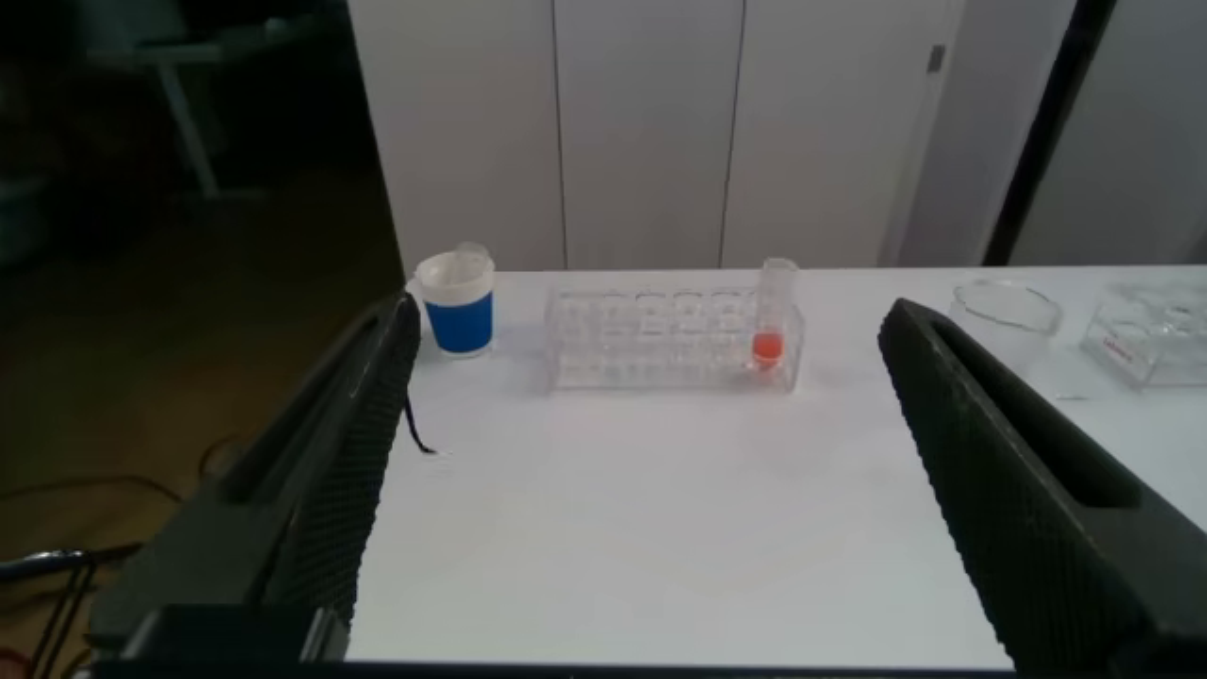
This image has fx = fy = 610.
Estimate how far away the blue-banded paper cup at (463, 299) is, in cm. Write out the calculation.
Actual size ≈ 10.7 cm
Edges: (448, 253), (481, 351)
Size in pixels = √((481 - 448)² + (351 - 253)²) = 103 px
Depth = focal length · actual size / size in pixels = 610 · 10.7 / 103 = 63.4 cm
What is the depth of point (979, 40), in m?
1.187
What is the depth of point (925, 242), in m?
1.429
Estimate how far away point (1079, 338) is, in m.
0.640
